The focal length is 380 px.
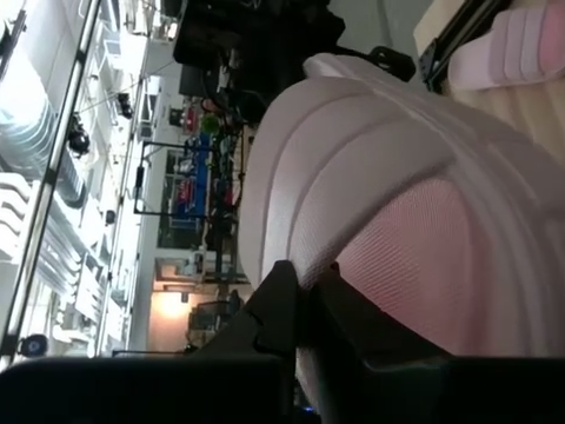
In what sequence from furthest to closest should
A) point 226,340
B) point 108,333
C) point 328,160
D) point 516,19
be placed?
1. point 108,333
2. point 516,19
3. point 328,160
4. point 226,340

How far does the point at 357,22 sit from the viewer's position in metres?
3.551

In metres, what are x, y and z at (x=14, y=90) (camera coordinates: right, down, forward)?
(-2.288, -1.041, 3.168)

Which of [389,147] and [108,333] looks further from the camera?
[108,333]

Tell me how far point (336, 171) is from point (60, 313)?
487.4 centimetres

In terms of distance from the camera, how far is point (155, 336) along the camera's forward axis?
4425 millimetres

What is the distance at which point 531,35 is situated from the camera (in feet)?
1.640

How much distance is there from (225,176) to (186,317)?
1769 millimetres

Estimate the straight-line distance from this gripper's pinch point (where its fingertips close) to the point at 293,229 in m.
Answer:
0.016

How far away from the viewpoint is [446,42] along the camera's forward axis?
0.725 meters

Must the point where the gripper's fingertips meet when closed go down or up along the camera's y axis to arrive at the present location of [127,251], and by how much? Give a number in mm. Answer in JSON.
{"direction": "down", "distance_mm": 472}

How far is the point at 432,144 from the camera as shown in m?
0.102

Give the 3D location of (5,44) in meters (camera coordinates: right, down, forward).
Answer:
(-2.245, -1.358, 3.001)

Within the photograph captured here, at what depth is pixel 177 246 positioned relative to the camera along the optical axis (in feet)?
15.262

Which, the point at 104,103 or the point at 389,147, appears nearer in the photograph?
the point at 389,147

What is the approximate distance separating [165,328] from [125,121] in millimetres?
2634

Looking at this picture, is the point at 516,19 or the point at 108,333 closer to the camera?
the point at 516,19

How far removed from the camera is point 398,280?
0.457 ft

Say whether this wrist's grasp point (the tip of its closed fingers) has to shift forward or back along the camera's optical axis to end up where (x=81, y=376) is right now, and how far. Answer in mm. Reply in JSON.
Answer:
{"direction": "back", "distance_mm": 76}

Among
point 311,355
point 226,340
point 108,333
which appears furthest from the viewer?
point 108,333

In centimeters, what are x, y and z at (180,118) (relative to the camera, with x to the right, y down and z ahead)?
(-128.3, -117.4, 476.0)

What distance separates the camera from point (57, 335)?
160.32 inches

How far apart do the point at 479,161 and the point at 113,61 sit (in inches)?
218.76

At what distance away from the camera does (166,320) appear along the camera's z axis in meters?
4.475

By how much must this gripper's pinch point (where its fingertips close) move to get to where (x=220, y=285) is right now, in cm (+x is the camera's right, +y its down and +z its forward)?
(-76.1, 87.4, 449.9)

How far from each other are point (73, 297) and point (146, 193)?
4.819 ft

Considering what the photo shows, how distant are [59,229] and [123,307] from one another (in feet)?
3.947
